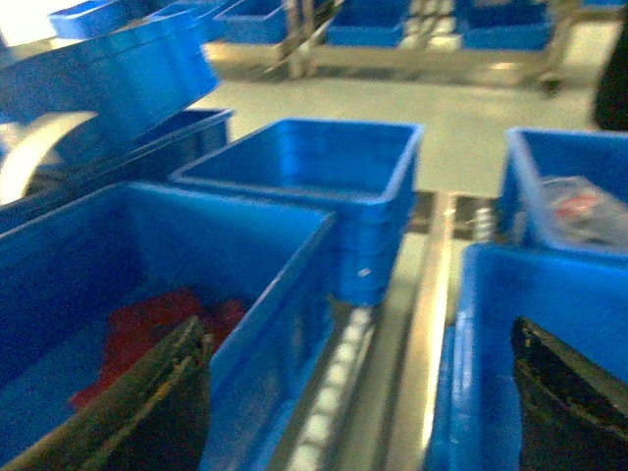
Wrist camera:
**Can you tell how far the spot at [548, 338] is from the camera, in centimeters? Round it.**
The depth is 9 centimeters.

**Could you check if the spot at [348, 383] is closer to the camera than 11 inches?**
No

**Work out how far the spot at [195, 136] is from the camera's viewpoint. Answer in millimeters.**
830 millimeters or so.

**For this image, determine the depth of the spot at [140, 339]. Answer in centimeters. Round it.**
49 centimeters.

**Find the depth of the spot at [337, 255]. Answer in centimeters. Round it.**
About 53 centimeters.

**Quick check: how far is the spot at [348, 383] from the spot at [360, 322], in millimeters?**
It comes to 100 millimeters.

